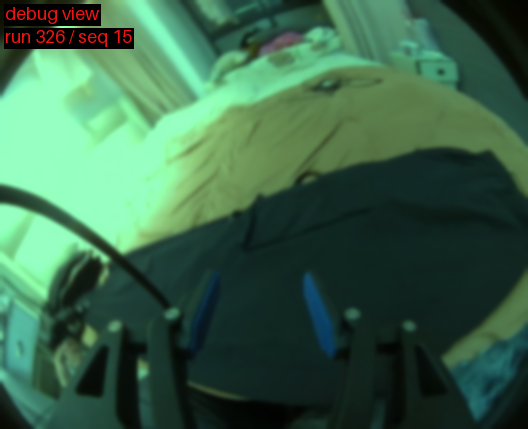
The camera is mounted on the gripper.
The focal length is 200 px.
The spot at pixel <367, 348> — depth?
Approximately 59 millimetres.
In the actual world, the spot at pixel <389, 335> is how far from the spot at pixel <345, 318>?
Approximately 22 millimetres.
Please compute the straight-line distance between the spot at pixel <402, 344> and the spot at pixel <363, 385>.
Approximately 30 millimetres.
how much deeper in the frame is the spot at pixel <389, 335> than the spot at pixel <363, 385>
Approximately 25 millimetres.
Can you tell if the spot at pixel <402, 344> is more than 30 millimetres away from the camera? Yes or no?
Yes.
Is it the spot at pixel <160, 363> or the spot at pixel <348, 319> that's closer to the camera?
The spot at pixel <160, 363>.
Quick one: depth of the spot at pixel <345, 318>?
Approximately 76 millimetres.
